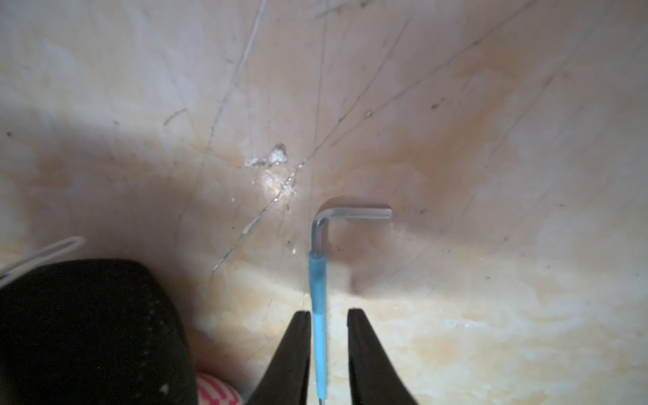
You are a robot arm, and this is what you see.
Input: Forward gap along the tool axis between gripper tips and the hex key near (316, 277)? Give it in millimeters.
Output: That'd be 9 mm.
